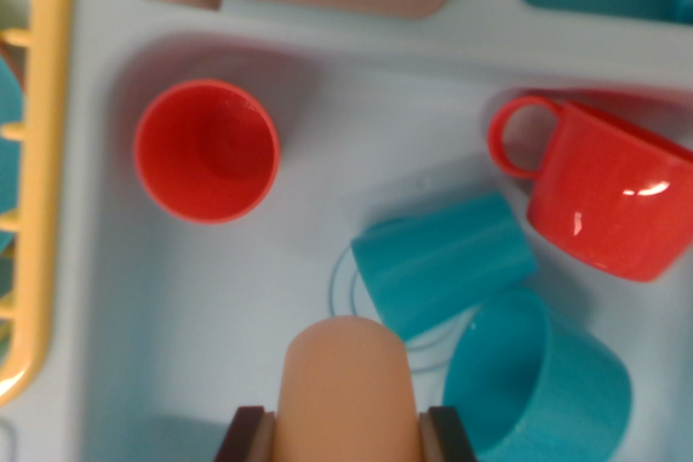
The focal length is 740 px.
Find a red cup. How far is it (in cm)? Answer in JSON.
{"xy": [207, 152], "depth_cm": 26.0}
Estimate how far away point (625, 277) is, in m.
0.228
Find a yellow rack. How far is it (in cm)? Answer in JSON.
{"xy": [41, 149], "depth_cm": 19.6}
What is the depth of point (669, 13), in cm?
22.3
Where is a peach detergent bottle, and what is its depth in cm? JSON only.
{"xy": [349, 389], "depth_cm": 14.9}
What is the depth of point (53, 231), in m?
0.202
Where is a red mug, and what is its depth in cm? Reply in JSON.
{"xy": [617, 192], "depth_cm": 22.0}
